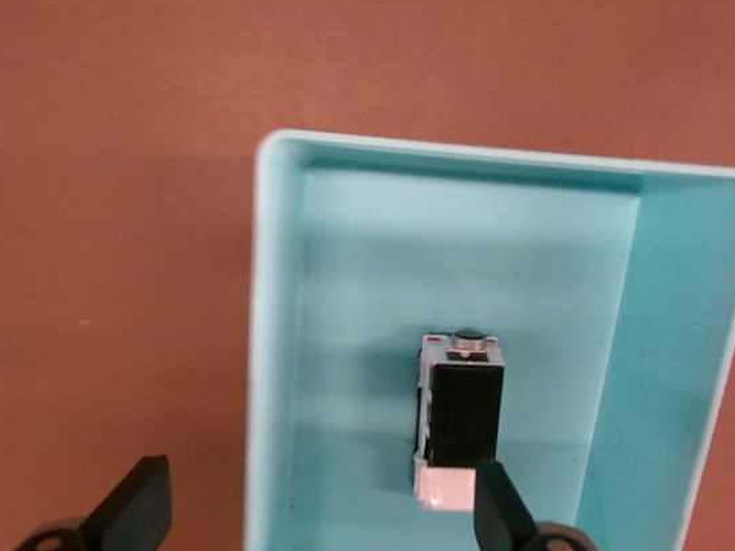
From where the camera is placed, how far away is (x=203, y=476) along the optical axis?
1.259 ft

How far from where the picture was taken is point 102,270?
353mm

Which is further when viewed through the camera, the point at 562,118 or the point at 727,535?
the point at 727,535

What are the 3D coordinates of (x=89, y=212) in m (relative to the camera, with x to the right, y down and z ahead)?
(-0.187, -0.042, 0.345)

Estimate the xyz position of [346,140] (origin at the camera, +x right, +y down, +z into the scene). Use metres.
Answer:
(-0.009, -0.061, 0.236)

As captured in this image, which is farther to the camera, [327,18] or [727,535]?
[727,535]

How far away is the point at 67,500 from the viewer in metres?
0.388

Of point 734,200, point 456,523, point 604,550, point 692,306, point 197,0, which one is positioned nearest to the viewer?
point 734,200

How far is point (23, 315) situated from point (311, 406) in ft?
0.700

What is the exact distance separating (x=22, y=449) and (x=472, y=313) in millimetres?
348

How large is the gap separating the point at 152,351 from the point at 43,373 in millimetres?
83

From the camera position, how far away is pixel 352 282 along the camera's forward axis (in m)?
0.354

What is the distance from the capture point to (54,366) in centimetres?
36.7

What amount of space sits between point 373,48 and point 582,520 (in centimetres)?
36.3

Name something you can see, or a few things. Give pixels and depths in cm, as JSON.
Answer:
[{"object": "jeep", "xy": [463, 409], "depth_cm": 31.3}, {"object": "bin", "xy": [275, 363], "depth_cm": 30.0}]

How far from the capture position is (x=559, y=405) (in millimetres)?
372

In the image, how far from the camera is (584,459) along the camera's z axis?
0.381 m

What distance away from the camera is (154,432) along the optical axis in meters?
0.377
